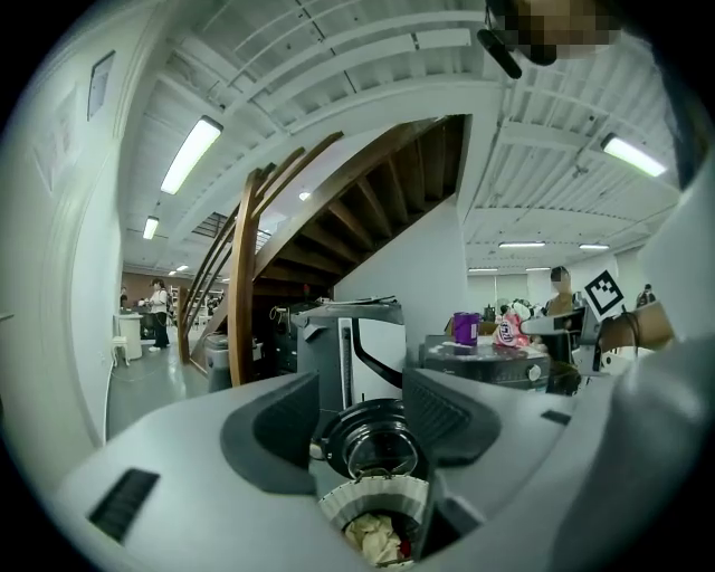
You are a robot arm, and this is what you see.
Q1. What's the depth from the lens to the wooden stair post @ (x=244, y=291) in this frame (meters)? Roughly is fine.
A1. The camera sees the wooden stair post @ (x=244, y=291) at a depth of 1.2 m.

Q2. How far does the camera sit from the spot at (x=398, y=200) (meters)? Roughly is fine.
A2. Measured from the camera, the spot at (x=398, y=200) is 1.5 m away.

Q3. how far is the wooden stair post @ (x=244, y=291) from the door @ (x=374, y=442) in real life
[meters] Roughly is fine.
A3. As the crow flies, the door @ (x=374, y=442) to the wooden stair post @ (x=244, y=291) is 1.4 m.

